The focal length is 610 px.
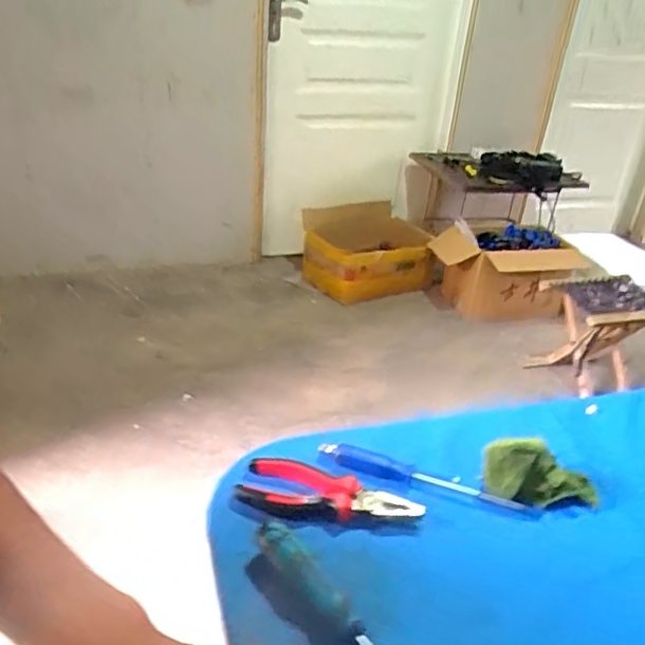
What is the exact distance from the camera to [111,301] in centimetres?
219.9

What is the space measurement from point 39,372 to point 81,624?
4.894ft

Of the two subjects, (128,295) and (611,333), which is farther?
(128,295)

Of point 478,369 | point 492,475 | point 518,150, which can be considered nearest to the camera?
point 492,475

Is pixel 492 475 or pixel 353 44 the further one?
pixel 353 44

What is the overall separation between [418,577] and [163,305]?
189.2cm

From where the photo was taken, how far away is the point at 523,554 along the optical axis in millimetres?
509

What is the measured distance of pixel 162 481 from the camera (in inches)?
57.08

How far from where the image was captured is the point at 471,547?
1.681 ft

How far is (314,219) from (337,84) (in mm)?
623

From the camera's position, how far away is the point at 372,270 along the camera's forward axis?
2346 millimetres

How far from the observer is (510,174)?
231.7 centimetres

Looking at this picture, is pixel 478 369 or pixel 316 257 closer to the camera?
pixel 478 369

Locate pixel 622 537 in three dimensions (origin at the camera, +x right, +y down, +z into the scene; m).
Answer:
(0.263, 0.189, 0.533)

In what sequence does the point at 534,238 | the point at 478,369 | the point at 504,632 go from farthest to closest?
the point at 534,238 > the point at 478,369 > the point at 504,632

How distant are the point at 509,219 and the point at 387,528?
2.190 meters

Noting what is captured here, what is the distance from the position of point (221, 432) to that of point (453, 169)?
142.9 cm

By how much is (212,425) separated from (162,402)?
7.46 inches

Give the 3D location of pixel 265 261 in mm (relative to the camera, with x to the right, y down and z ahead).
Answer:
(-231, -248, 2481)

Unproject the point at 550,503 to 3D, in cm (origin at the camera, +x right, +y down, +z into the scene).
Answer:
(20.8, 16.6, 55.5)

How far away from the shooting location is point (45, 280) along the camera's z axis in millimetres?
2210

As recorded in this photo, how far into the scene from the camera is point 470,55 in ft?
7.056

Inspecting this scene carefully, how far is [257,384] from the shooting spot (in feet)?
6.121
